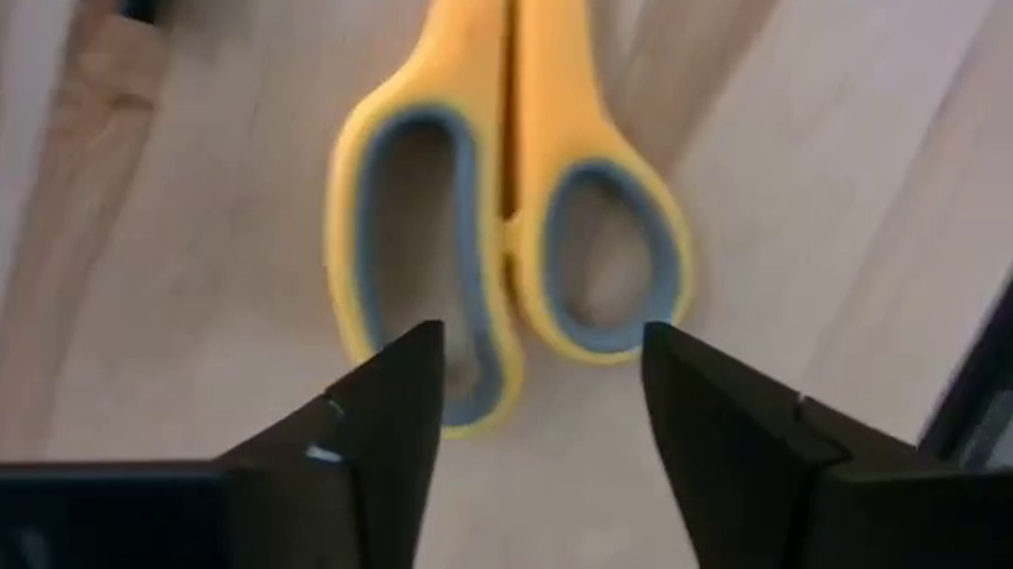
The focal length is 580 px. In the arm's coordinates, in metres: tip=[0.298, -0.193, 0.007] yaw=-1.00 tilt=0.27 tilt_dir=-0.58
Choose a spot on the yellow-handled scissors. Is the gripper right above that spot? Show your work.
Yellow-handled scissors: at (508, 227)
Spot straight below the gripper: (535, 326)
Gap right in the image: about -0.005 m
Gap up in the image: about 0.021 m
Image right, in the arm's axes = (cos(yaw), sin(yaw)) = (cos(-1.00), sin(-1.00)) = (0.540, -0.841)
Image up, in the arm's axes = (-sin(yaw), cos(yaw)) = (0.841, 0.540)
Move = gap right * image right + gap up * image up = -0.005 * (0.540, -0.841) + 0.021 * (0.841, 0.540) = (0.015, 0.016) m
New position = tip + move = (0.298, -0.193) + (0.015, 0.016) = (0.313, -0.177) m
Length of the move = sqrt(0.015^2 + 0.016^2) = 0.022 m
Lined up (within 0.02 m)? 0.022 >= 0.02, so no
